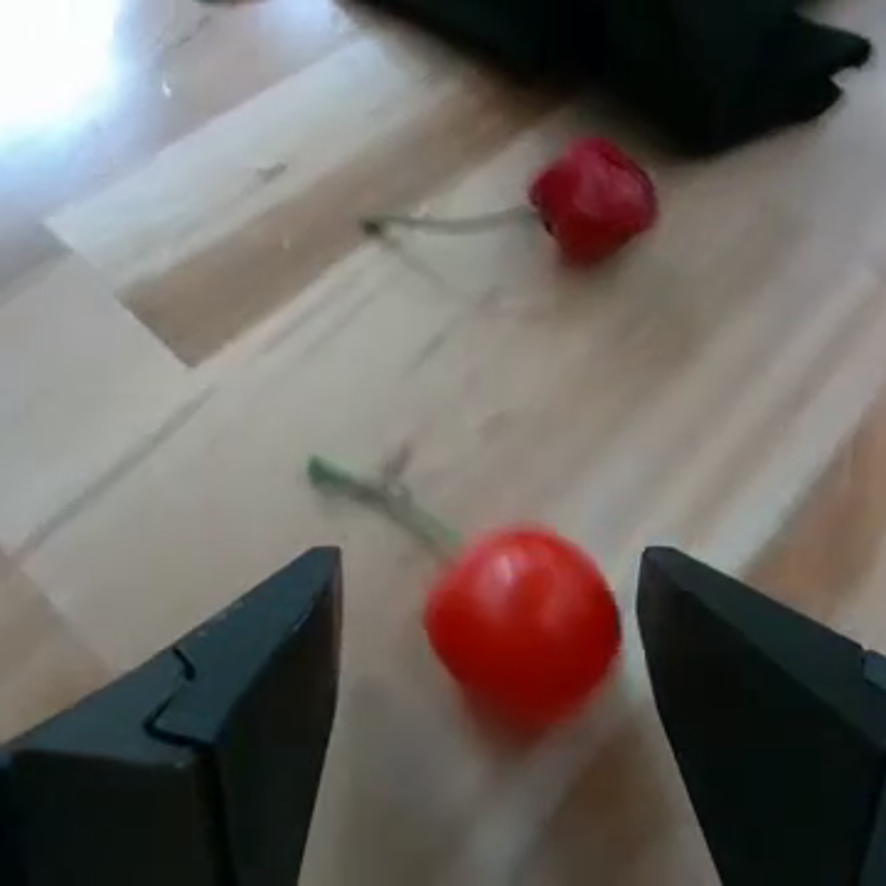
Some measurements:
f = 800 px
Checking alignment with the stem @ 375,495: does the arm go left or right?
left
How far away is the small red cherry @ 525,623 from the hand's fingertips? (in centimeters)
Close to 1.0 cm.
